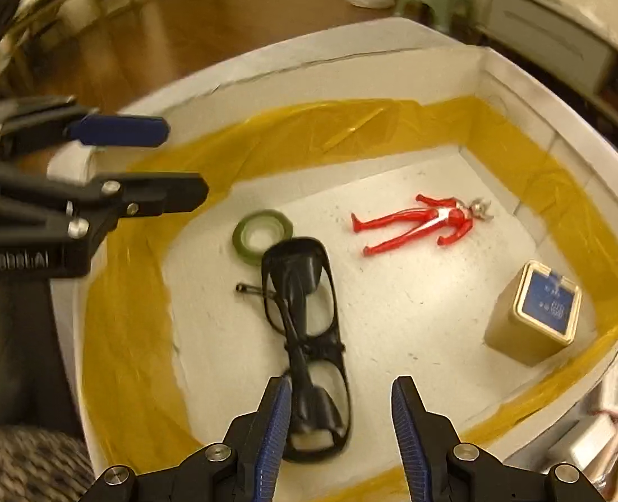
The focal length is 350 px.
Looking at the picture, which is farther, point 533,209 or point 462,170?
point 462,170

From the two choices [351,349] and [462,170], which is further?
[462,170]

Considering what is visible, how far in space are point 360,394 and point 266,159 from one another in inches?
6.70

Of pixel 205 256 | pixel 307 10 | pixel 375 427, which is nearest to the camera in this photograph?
pixel 375 427

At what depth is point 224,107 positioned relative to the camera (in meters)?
0.196

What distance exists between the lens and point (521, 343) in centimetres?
18.2

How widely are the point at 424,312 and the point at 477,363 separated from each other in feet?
0.170

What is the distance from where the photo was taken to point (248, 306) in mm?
241

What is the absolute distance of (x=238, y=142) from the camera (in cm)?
21.8

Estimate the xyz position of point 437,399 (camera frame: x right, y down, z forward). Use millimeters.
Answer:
(81, 93, 194)

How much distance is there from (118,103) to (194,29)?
912 millimetres

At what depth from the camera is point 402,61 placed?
210 millimetres

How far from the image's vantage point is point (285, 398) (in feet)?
0.351

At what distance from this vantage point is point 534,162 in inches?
8.43

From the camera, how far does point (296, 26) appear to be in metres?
1.684

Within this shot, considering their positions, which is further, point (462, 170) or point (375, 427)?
point (462, 170)

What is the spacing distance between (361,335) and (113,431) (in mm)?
162

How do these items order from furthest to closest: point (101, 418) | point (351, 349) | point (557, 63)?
1. point (557, 63)
2. point (351, 349)
3. point (101, 418)

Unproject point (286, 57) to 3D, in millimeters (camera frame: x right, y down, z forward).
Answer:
(-38, -293, 464)

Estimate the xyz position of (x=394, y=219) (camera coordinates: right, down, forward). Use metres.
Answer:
(0.066, -0.025, 0.263)

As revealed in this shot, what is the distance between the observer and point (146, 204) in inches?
4.95

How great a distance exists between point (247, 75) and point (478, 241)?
377 millimetres

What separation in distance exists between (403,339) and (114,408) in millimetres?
178
